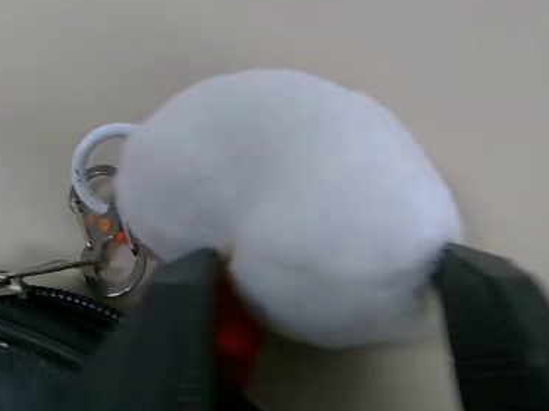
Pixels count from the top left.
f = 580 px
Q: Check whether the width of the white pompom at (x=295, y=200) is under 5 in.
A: Yes
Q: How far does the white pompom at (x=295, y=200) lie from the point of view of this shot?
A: 3.7 in
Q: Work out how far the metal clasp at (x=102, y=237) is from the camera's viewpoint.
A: 4.9 in
